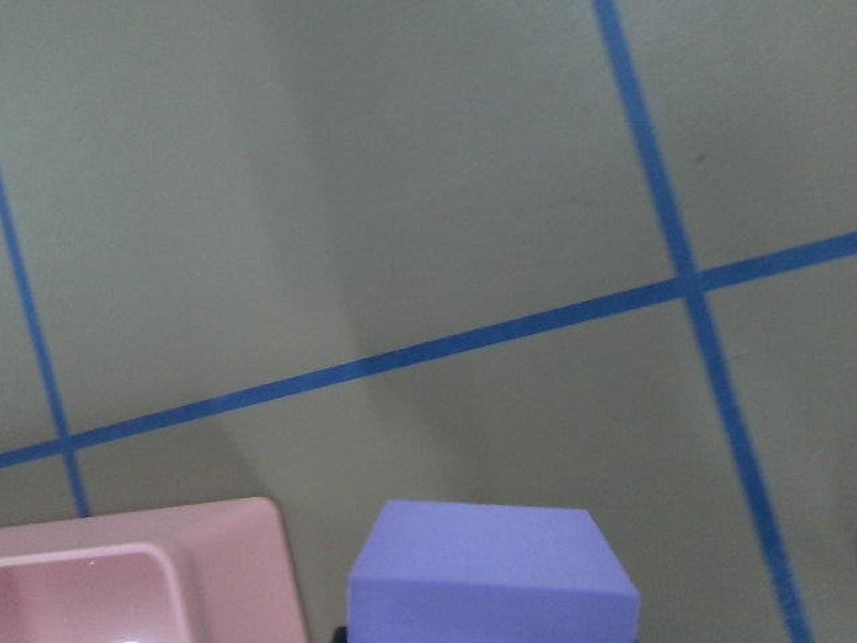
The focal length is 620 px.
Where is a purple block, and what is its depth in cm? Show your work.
Position in the image: (489, 568)
Edge pixels: (351, 572), (624, 572)
Size in pixels = 624 − 351 = 273 px
True size ≈ 5.6 cm
Distance = focal length × true size ÷ size in pixels = 620 × 5.6 ÷ 273 = 12.7 cm
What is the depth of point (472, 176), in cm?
32.1
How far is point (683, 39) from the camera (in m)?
0.290
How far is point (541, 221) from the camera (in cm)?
31.2
